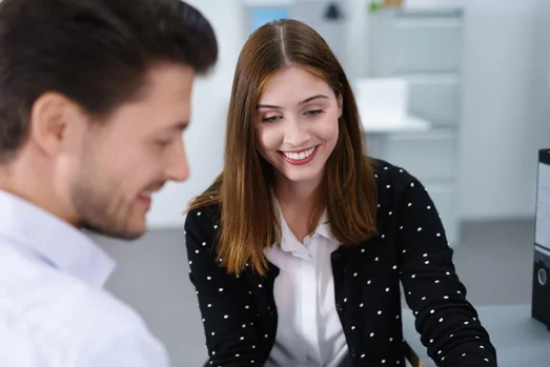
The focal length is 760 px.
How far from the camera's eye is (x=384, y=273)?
1.54 meters

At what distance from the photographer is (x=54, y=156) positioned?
29.4 inches

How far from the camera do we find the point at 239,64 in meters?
1.47

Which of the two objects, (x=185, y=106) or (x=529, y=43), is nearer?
(x=185, y=106)

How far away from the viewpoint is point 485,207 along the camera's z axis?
210 inches

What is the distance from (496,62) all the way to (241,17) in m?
1.76

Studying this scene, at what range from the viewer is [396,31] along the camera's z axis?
180 inches

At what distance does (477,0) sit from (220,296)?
13.7ft

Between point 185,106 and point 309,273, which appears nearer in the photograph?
point 185,106

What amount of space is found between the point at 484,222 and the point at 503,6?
147cm

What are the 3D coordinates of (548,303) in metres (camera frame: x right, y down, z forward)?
(0.54, 0.23, 1.49)

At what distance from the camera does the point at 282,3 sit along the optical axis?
16.7 feet

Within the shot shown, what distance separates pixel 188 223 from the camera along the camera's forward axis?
60.5 inches

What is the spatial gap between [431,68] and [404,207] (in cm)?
325

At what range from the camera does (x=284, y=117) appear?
4.79 ft

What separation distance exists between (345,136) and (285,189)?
0.17m

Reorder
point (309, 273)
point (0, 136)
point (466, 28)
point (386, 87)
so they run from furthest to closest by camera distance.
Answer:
point (466, 28), point (386, 87), point (309, 273), point (0, 136)

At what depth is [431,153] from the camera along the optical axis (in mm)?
4669

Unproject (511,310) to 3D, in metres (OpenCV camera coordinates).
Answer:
(0.50, 0.27, 1.60)

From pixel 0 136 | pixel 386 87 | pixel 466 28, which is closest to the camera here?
pixel 0 136

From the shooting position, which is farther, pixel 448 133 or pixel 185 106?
pixel 448 133

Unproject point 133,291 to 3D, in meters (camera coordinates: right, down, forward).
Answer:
(-0.73, 0.55, 3.86)

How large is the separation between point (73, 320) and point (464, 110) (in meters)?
4.84
